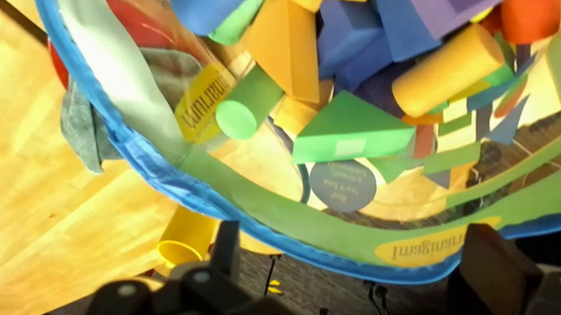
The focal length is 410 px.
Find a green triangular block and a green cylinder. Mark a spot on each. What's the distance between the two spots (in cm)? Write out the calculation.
Green triangular block: pixel (352, 130), depth ~ 35.4 cm
Green cylinder: pixel (249, 105), depth ~ 34.8 cm
Offset in the image plane ~ 9.1 cm
Depth offset = 35.4 - 34.8 = 0.6 cm
Distance = sqrt(offset in the image plane**2 + depth offset**2) = sqrt(9.1**2 + 0.6**2) = 9.1 cm
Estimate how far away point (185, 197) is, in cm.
33.2
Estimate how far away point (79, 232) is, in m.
1.027
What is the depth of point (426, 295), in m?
2.817
